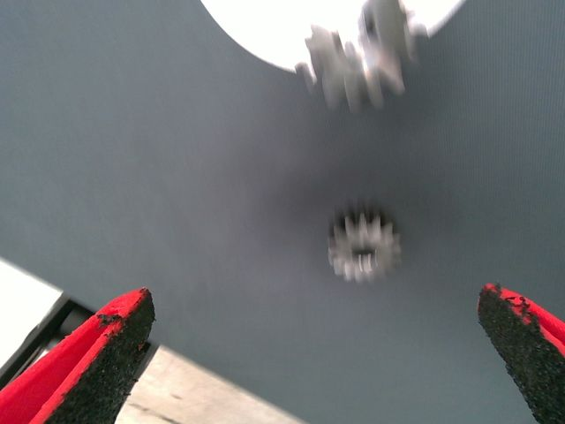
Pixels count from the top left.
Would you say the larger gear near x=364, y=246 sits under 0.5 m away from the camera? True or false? true
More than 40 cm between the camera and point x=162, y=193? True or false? false
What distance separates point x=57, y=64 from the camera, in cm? Roughly 18.5 cm.
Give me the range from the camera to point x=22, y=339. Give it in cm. 48.1 cm, roughly.
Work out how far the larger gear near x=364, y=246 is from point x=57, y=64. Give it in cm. Approximately 20.1 cm.
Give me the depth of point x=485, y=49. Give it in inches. Somewhere near 6.1 in.
